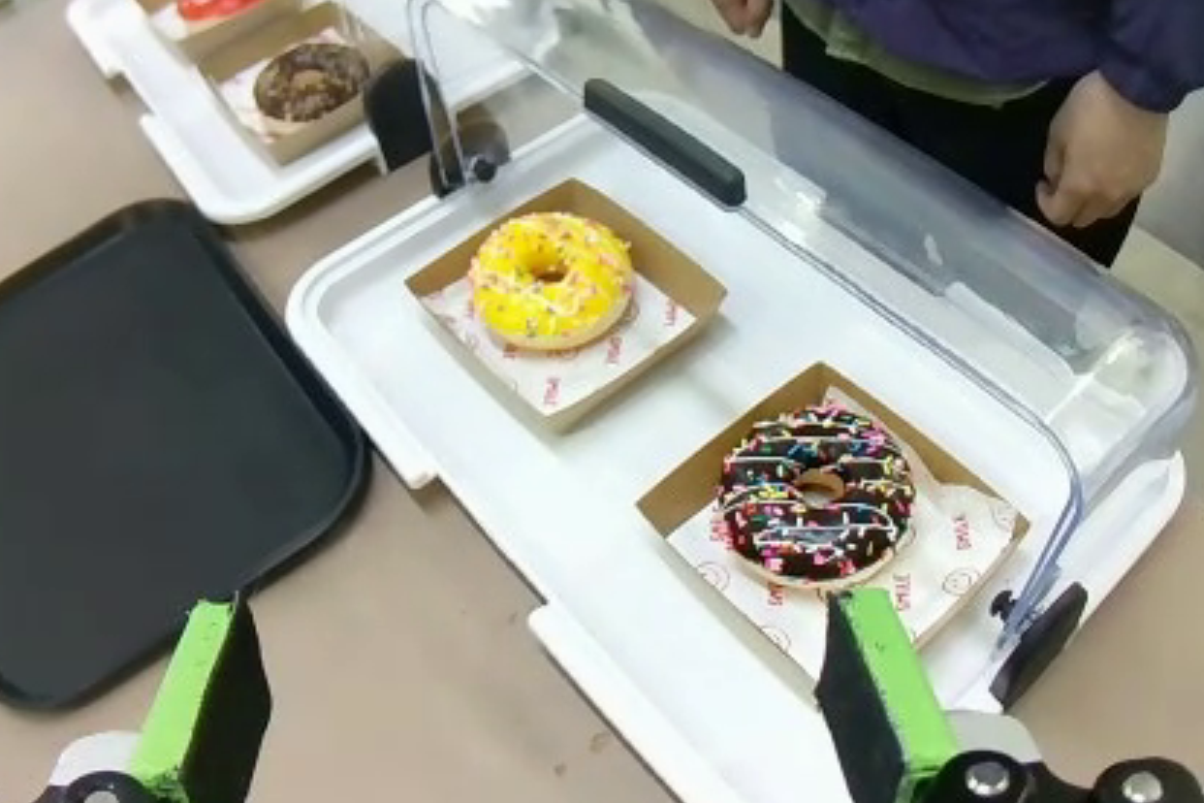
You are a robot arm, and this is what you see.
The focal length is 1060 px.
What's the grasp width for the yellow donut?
9.1 centimeters

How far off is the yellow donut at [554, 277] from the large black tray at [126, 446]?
28.0 centimeters

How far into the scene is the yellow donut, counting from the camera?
61.0 centimeters

